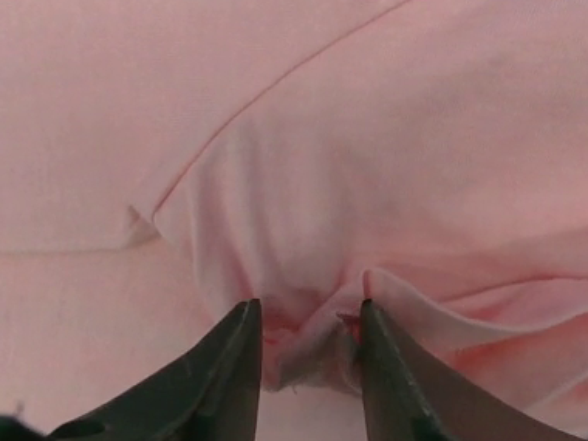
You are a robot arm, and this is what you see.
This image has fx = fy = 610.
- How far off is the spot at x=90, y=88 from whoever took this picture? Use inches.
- Estimated at 6.6 in.
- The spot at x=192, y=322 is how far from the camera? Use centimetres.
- The spot at x=192, y=322 sits about 17.5 cm away.
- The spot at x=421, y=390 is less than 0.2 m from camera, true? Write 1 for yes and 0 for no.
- 1
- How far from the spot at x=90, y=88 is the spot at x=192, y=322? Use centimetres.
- Just about 7.0 cm.
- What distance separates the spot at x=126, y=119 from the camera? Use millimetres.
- The depth is 167 mm.
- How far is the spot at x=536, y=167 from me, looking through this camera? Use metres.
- 0.146 m, roughly.
